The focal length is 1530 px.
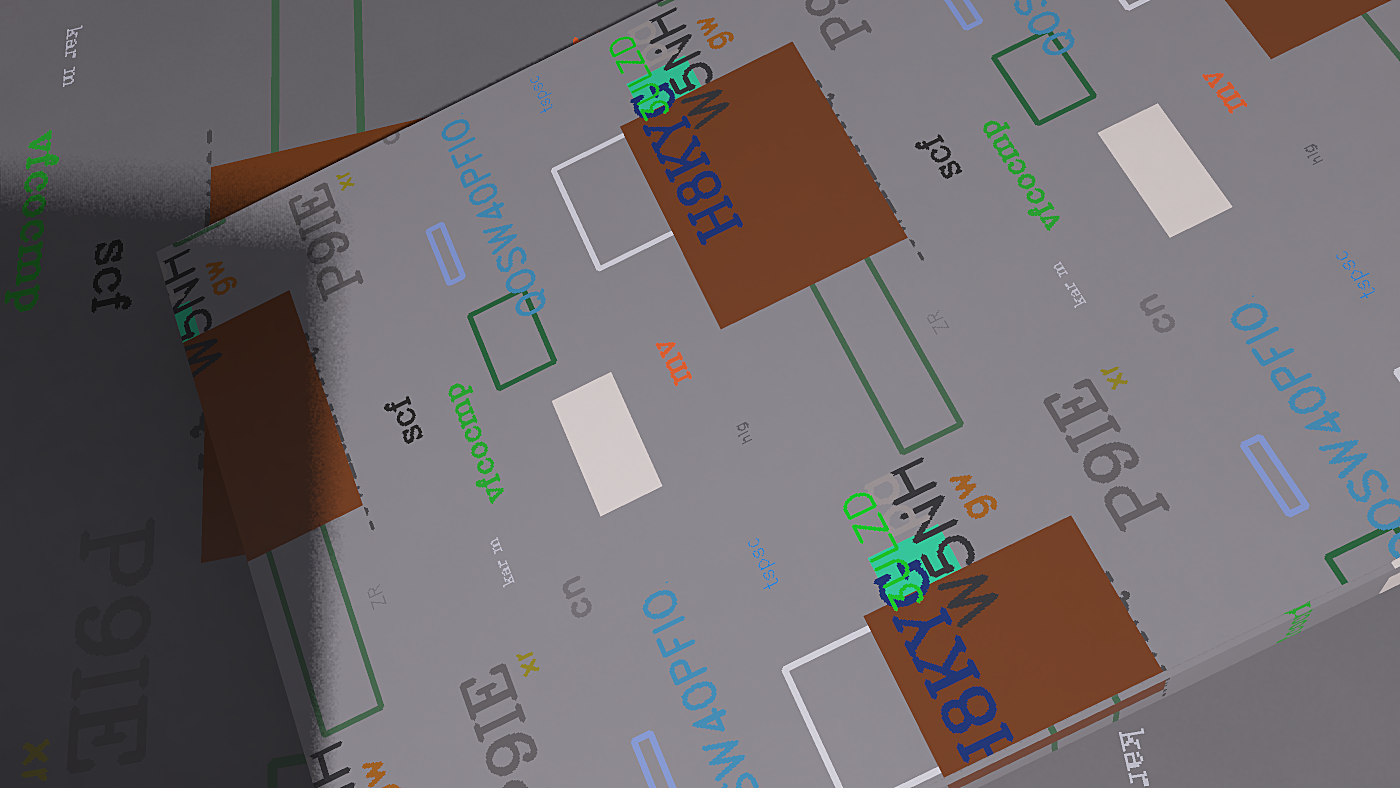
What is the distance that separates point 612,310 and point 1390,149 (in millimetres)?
133

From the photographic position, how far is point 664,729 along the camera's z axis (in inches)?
9.39

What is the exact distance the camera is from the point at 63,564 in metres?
0.291

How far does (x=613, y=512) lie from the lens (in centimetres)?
25.5

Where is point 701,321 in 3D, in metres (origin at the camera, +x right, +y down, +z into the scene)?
(0.000, -0.013, 0.266)

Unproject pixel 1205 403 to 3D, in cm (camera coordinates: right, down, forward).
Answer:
(7.9, 0.1, 24.1)

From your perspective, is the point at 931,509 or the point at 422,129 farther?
the point at 422,129

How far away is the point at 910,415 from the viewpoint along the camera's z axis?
0.822 feet

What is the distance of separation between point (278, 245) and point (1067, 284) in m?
0.147

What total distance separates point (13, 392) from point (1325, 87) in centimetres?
25.5

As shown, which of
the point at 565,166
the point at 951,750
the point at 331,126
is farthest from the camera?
the point at 331,126

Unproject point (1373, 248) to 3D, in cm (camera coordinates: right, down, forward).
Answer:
(10.8, -2.3, 24.5)

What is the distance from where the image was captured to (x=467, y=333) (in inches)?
10.83

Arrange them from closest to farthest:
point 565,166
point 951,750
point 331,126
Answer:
1. point 951,750
2. point 565,166
3. point 331,126

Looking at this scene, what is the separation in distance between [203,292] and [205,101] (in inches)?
2.34

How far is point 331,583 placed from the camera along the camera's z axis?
10.27 inches

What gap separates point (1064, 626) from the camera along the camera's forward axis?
0.232m

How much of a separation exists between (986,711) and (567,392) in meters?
0.089

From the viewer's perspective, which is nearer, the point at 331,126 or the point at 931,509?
the point at 931,509

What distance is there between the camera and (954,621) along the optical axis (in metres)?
0.235

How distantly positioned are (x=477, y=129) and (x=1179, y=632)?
0.157m

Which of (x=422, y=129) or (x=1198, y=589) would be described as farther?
(x=422, y=129)

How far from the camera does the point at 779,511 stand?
249 millimetres
